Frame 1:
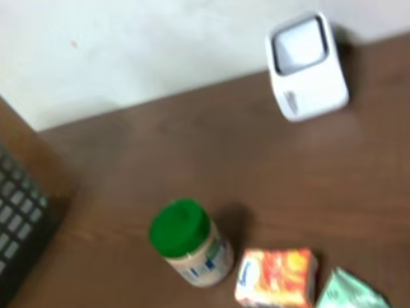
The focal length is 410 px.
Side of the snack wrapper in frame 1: right.
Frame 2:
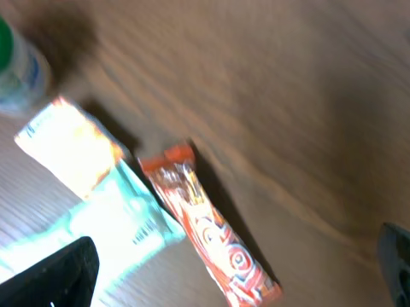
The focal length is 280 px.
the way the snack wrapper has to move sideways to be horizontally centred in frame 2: right.
